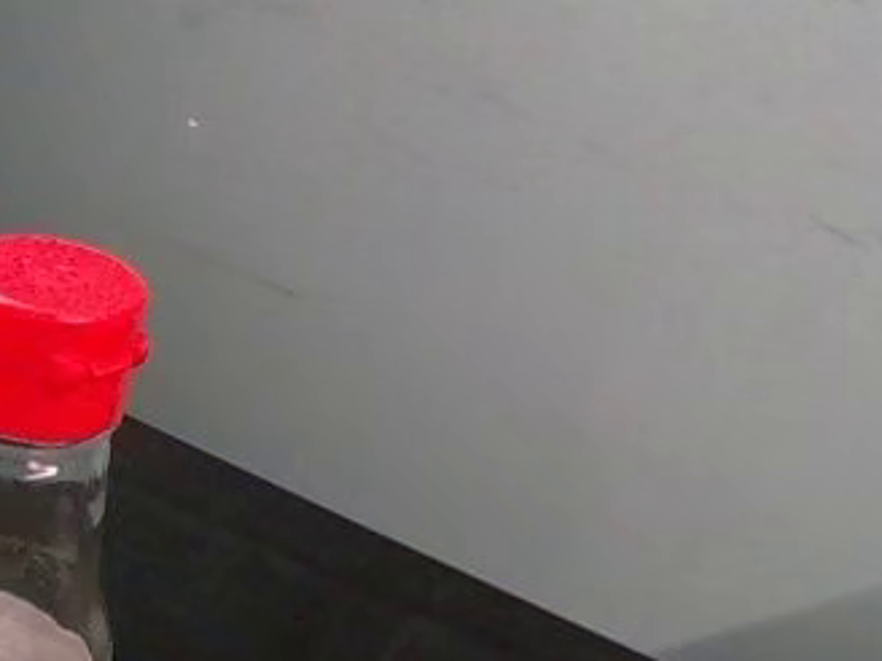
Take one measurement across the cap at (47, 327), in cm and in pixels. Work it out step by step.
True span ≈ 3.4 cm
Opposite edges: (25, 442), (64, 239)
Span in pixels = √((64 − 25)² + (442 − 239)²) = 207 px
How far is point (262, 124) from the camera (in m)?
0.719
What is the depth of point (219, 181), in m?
0.739
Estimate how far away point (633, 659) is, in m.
0.415
